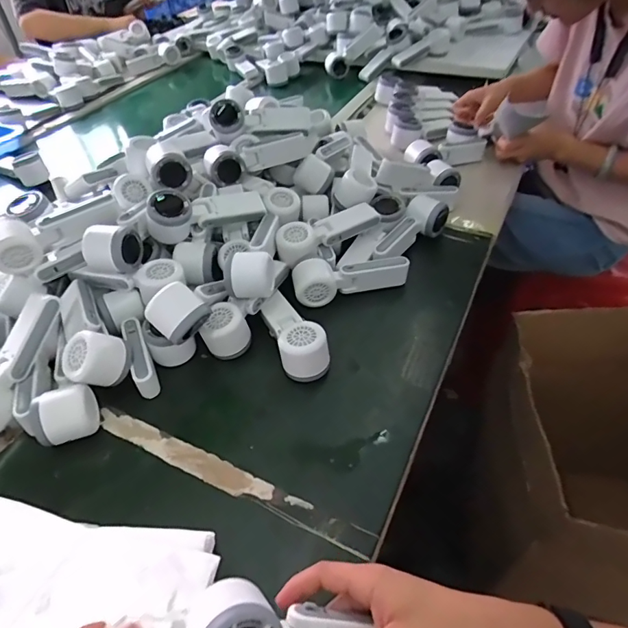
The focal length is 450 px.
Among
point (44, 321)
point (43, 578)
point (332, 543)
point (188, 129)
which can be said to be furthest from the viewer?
point (188, 129)

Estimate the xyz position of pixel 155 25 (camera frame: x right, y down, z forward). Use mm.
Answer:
(-579, -1056, 1649)

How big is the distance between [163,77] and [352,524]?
1457mm

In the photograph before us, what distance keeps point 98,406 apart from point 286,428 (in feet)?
0.725

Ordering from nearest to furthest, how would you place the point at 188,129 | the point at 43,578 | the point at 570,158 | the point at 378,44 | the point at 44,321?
1. the point at 43,578
2. the point at 44,321
3. the point at 188,129
4. the point at 570,158
5. the point at 378,44

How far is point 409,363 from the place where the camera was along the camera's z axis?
1.878ft

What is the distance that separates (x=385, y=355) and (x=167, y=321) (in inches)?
10.71

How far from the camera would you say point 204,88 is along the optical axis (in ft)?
4.965

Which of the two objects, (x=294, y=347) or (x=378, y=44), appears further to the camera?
(x=378, y=44)

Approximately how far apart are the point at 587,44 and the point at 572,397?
28.54 inches

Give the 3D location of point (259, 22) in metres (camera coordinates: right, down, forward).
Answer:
(-0.175, -0.935, 1.443)

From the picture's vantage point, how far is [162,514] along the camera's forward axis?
0.448m

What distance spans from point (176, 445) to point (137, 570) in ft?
0.479

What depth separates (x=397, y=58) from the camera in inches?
46.09

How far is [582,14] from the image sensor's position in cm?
73.7

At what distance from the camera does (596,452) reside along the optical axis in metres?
1.087

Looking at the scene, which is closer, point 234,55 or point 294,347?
point 294,347

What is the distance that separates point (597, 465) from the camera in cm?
109.9

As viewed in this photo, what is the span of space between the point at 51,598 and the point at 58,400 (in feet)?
0.626

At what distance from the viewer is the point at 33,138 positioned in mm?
1118

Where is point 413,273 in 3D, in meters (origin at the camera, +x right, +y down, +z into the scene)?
(0.151, -0.061, 0.684)

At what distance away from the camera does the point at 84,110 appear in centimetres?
124.4

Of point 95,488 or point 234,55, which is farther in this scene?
point 234,55
